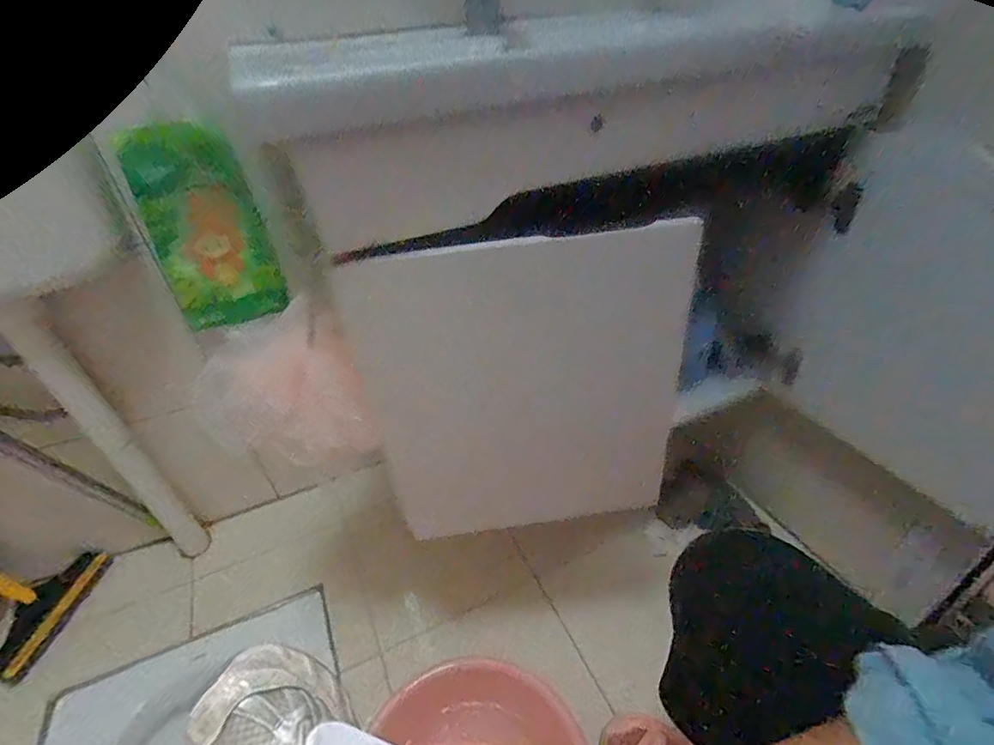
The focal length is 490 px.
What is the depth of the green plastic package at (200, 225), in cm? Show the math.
Edges: (159, 121), (243, 323)
Actual span ≈ 29.6 cm
Span in the image = √((243 - 159)² + (323 - 121)²) = 219 px
Depth = focal length × actual span / span in the image = 490 × 29.6 / 219 = 66.2 cm
